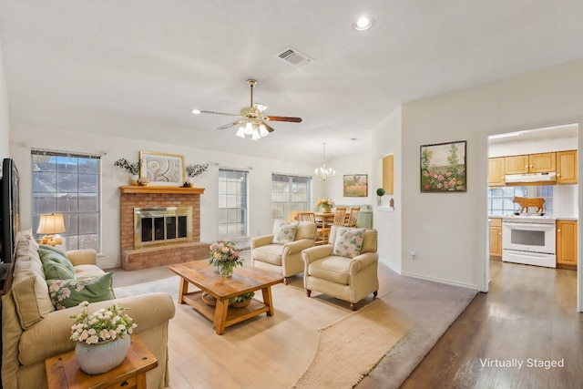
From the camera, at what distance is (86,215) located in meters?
4.93

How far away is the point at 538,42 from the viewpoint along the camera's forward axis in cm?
272

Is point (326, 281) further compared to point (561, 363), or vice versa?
point (326, 281)

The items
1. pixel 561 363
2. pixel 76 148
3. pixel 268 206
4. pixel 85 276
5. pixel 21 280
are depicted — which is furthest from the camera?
pixel 268 206

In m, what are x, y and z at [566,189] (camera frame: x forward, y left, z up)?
(5.30, -5.24, 0.09)

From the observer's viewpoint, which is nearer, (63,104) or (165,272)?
(63,104)

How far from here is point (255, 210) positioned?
289 inches

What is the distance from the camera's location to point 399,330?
271 cm

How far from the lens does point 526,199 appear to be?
5.62 m

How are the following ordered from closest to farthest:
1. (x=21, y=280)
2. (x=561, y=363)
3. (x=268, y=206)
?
(x=21, y=280) < (x=561, y=363) < (x=268, y=206)

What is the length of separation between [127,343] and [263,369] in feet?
3.57

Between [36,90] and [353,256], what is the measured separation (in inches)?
182

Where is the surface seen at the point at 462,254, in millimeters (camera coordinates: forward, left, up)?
(3932, -2420, -852)

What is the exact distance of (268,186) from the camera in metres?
7.66

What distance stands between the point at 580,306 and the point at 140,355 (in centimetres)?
436

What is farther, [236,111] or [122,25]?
[236,111]

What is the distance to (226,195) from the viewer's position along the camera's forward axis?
6914 millimetres

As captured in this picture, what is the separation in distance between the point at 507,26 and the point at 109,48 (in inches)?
144

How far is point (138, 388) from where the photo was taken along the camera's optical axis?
4.73ft

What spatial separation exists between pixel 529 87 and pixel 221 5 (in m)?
3.70

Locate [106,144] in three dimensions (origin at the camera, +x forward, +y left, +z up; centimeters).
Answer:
(503, 336, 91)

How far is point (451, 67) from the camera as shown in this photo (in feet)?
10.6

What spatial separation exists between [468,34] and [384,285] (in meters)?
3.18
